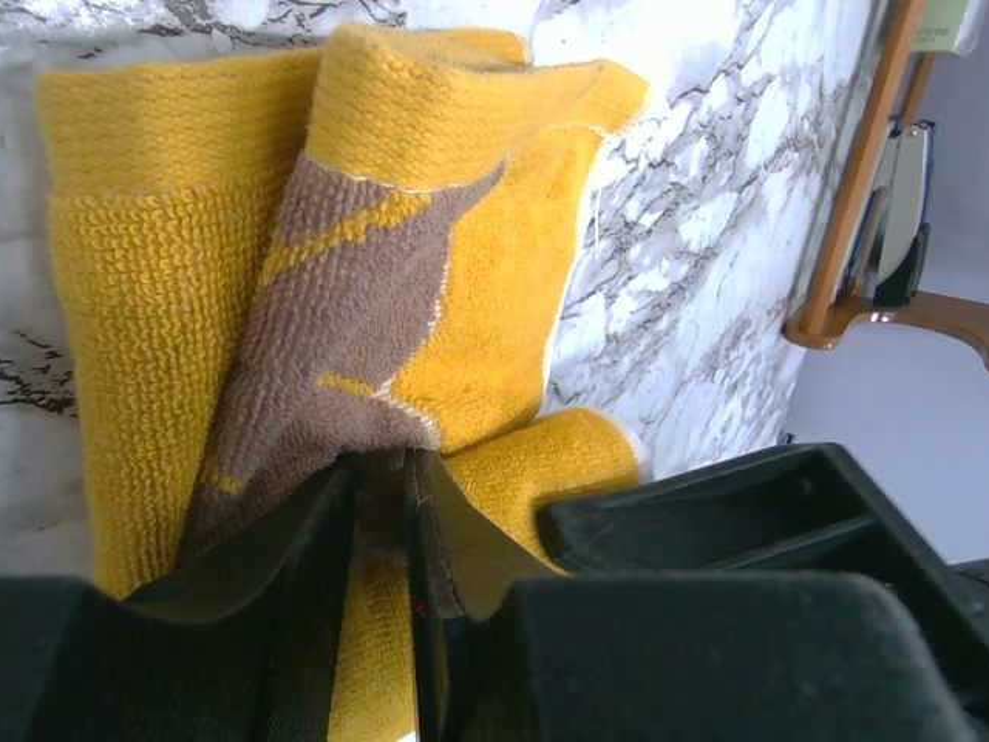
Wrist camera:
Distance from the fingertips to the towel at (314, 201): 7.6 cm.
